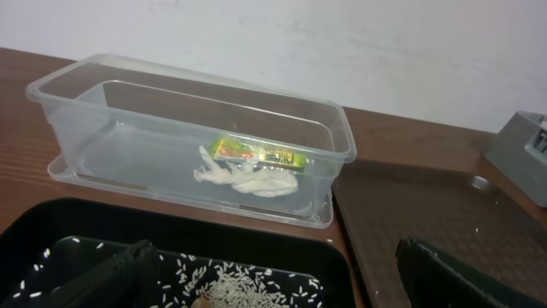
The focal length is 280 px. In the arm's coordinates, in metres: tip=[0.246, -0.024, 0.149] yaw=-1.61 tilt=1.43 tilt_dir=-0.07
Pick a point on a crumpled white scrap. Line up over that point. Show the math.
Crumpled white scrap: at (235, 174)
Going straight down, the gripper lands: below the picture
Error right in the picture ≈ -0.018 m
Error up in the picture ≈ 0.168 m
Picture right, in the arm's axes = (cos(yaw), sin(yaw)) = (cos(-1.61), sin(-1.61)) = (-0.039, -0.999)
Picture up, in the arm's axes = (-sin(yaw), cos(yaw)) = (0.999, -0.039)
Move = error right × picture right + error up × picture up = -0.018 × (-0.039, -0.999) + 0.168 × (0.999, -0.039) = (0.169, 0.011) m
New position = tip + move = (0.246, -0.024) + (0.169, 0.011) = (0.415, -0.013) m
Length of the move = √(0.169² + 0.011²) = 0.169 m
Already lined up (within 0.02 m)? 0.169 ≥ 0.02, so no
